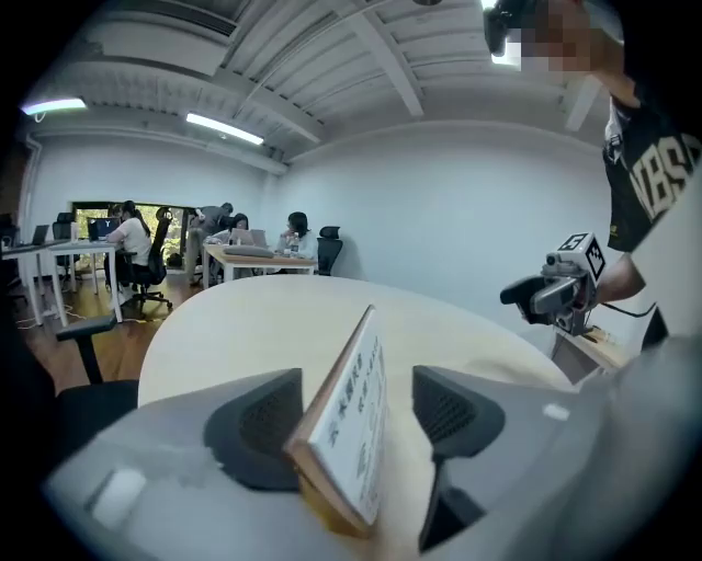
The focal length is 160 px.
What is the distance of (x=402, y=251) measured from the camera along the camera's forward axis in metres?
1.721

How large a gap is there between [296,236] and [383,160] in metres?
1.437

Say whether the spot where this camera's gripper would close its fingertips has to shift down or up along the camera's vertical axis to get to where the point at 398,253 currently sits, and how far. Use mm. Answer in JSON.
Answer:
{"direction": "up", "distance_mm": 409}

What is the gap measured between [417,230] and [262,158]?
3095 millimetres

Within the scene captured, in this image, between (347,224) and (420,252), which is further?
(347,224)

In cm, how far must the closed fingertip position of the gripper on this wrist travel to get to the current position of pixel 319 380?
10.6

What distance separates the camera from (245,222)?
66.67 inches

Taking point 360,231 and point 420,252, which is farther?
point 360,231

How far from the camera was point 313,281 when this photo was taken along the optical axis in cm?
67.8

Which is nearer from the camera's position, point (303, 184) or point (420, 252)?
point (420, 252)

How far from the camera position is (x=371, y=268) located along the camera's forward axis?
193.8 cm

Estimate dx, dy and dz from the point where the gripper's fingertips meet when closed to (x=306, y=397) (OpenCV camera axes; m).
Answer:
(-0.061, 0.064, 0.043)

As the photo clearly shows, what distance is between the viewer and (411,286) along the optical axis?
169.4 cm

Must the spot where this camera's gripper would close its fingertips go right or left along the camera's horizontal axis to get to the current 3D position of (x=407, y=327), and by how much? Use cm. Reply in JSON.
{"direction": "right", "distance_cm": 11.8}

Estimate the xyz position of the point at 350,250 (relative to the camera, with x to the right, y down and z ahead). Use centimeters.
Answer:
(-8.4, -46.2, 208.3)

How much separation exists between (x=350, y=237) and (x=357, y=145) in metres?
1.365

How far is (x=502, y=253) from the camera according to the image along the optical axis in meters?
1.194

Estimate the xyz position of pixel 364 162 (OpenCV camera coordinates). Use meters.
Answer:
(0.099, -1.621, 1.872)

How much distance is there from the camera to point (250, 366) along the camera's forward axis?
0.556 feet

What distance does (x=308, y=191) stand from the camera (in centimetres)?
246.4

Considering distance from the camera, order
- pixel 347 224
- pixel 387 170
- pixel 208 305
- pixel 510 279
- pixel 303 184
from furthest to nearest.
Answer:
pixel 303 184 > pixel 347 224 > pixel 387 170 > pixel 510 279 > pixel 208 305

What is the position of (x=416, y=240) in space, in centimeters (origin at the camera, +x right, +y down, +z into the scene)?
(61.0, -47.6, 162.6)

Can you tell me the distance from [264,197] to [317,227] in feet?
6.242

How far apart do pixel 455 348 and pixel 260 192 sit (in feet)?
14.165

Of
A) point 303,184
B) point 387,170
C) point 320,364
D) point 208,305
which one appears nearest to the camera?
point 320,364

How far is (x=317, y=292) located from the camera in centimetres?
54.0

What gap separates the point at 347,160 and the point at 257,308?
2498 mm
